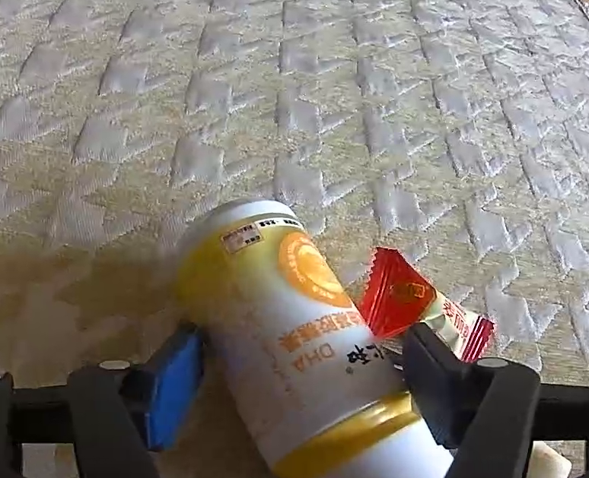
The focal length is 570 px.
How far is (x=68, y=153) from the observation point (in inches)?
8.95

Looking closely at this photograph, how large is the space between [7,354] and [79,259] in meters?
0.04

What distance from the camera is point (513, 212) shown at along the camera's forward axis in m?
0.26

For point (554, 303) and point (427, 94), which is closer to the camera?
point (554, 303)

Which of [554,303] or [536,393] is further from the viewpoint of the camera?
[554,303]

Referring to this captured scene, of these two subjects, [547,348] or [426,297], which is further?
[547,348]

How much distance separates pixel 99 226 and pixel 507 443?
17.5cm

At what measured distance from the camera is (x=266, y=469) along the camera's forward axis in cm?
16.7

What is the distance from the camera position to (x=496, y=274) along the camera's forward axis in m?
0.23

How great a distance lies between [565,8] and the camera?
429 millimetres

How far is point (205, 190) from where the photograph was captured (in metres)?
0.23

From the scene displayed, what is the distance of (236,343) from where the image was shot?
0.15 metres

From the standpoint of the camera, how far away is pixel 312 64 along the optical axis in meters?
0.30

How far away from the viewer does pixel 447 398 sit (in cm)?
10.7

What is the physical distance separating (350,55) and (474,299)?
6.29 inches

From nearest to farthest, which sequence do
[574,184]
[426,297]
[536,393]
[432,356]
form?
[536,393]
[432,356]
[426,297]
[574,184]

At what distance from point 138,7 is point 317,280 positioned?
222 millimetres

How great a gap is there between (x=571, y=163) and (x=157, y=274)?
0.761 ft

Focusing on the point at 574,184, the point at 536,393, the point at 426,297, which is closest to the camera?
the point at 536,393

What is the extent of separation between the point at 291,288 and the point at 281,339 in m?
0.01

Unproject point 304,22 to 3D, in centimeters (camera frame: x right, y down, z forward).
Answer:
(0.5, -12.8, 32.1)

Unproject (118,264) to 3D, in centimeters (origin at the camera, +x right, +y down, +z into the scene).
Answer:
(-6.4, 1.0, 20.1)

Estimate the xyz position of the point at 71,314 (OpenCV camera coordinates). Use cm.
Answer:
(-7.6, 2.7, 18.5)
